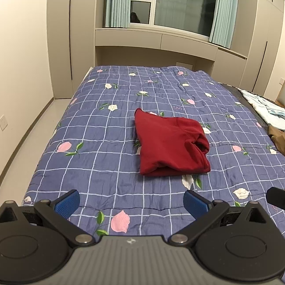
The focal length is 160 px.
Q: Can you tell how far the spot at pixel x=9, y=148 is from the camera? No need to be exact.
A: 97 cm
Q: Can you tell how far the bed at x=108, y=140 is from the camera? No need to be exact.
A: 51 cm
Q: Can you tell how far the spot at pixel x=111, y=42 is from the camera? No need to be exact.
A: 147 cm
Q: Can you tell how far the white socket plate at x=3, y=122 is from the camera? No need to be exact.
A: 88 cm
